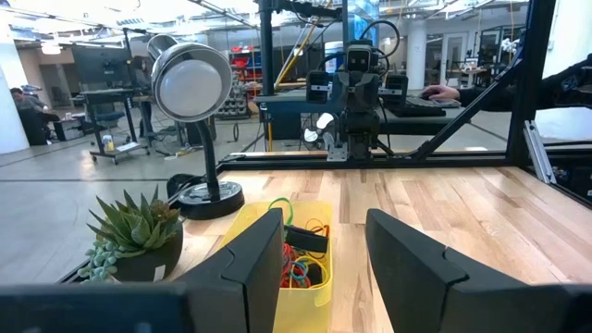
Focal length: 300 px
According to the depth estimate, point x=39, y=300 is 0.03 m from the camera.
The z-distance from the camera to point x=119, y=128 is 3.63 m.
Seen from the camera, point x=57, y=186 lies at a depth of 2.58 m.
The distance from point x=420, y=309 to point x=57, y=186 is 3.29 m.
